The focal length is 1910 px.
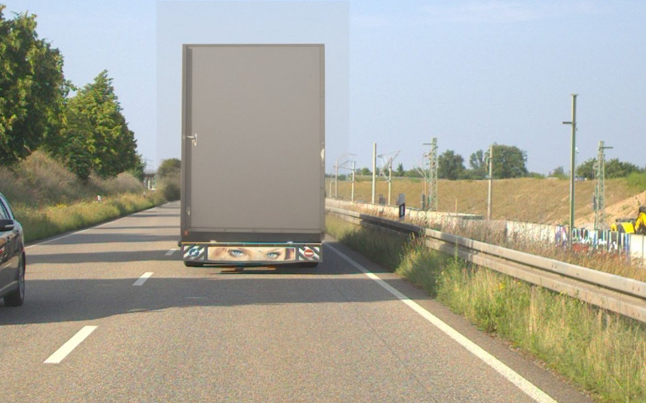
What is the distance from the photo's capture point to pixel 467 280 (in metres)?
24.1

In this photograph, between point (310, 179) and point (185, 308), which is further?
point (310, 179)

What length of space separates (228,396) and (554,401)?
2318mm

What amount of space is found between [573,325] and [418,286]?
11.5 m

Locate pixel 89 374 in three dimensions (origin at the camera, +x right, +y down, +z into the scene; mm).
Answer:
(-1839, 1361, 15055)

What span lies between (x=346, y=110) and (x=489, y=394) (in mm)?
16465

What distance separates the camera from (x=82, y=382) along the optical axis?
47.8 ft

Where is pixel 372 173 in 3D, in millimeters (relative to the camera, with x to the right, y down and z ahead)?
(795, -440, 30629)

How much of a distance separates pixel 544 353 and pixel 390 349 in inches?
55.7

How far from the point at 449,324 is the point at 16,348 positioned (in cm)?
527

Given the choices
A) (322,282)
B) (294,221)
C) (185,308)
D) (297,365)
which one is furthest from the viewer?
(294,221)

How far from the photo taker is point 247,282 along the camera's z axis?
2870 centimetres

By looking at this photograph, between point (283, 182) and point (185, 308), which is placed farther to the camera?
point (283, 182)

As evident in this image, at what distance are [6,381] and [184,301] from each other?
31.8 ft

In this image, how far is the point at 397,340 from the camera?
18.7m

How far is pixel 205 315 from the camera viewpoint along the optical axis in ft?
71.4

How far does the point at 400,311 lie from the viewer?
897 inches

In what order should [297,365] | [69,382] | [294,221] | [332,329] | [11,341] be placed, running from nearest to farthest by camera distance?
[69,382], [297,365], [11,341], [332,329], [294,221]

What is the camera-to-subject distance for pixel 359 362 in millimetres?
16322

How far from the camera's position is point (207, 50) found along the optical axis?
99.7 feet

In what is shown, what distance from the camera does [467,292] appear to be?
79.7 ft

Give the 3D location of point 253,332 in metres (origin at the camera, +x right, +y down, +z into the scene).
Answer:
(-0.71, 1.32, 19.36)

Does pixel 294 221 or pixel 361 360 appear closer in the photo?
pixel 361 360
